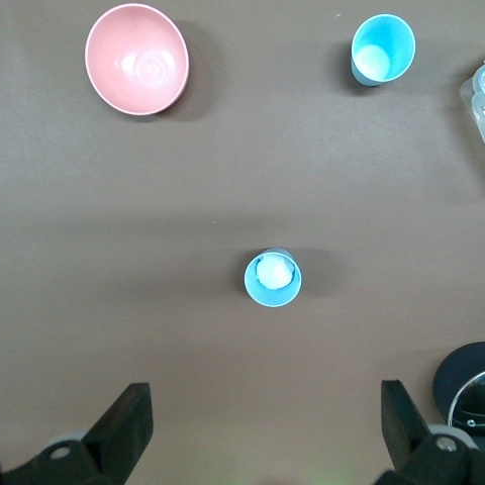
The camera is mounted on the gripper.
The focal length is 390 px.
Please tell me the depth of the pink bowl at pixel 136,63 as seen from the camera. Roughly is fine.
0.54 metres

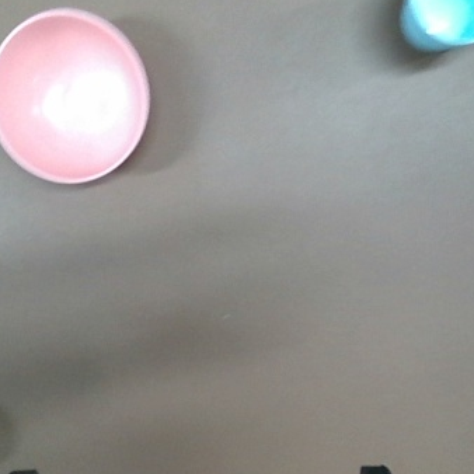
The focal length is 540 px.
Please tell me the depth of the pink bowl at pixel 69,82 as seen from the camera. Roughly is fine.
0.47 metres

